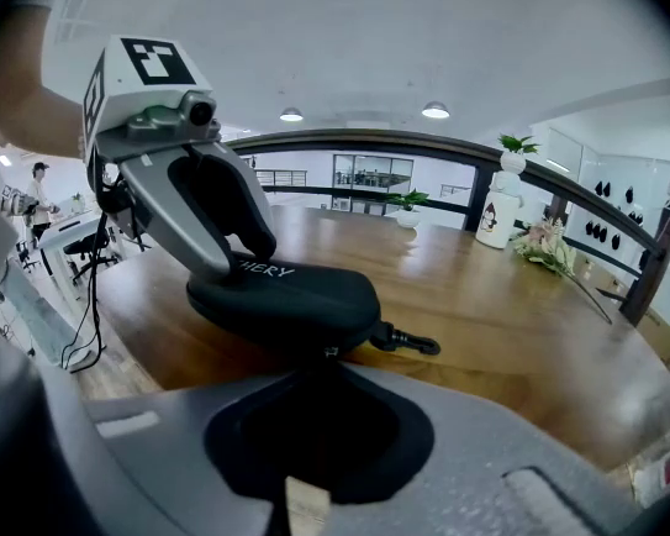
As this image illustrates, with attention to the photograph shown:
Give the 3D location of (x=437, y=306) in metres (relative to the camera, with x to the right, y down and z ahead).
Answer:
(0.109, 0.041, 0.184)

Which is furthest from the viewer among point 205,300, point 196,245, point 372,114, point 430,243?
point 372,114

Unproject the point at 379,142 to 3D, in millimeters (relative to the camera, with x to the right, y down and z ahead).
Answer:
(160, -441, 582)

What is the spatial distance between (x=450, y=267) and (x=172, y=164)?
13.70 inches

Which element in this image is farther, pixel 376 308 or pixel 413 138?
pixel 413 138

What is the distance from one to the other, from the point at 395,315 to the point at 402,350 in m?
0.045

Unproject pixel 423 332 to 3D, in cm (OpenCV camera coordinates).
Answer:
(7.8, 5.6, 15.1)

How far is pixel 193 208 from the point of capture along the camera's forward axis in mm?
91

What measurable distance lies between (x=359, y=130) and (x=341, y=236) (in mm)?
486

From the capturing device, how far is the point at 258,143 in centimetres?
69.1

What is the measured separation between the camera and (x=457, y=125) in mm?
3210

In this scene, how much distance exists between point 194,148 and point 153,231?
7.4cm

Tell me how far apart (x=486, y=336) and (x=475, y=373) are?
2.02 inches

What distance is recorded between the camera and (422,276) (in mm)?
243

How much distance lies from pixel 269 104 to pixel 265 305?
18.193ft

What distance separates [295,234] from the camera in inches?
14.54

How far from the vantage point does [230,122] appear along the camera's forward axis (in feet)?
13.170

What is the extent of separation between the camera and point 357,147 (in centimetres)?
61.7

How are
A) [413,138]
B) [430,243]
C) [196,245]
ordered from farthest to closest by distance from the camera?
[413,138]
[430,243]
[196,245]

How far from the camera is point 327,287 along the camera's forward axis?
12.2 centimetres

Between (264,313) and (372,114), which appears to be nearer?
(264,313)

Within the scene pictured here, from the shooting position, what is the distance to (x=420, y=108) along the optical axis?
3.344m
